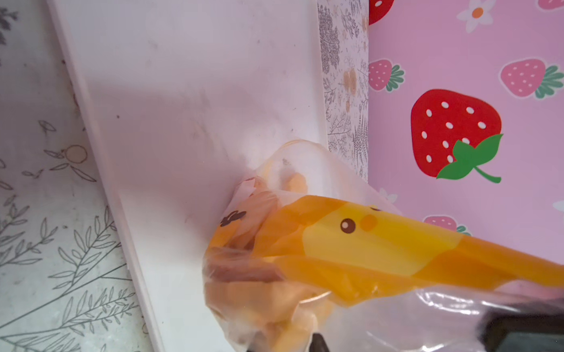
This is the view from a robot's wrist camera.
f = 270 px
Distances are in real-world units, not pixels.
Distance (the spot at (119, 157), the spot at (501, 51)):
67.7 cm
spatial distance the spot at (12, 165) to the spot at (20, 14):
5.5 cm
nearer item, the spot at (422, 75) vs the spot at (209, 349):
the spot at (209, 349)
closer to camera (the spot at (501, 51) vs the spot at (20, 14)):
the spot at (20, 14)
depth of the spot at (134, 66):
14.7 cm
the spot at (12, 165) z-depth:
10.8 cm
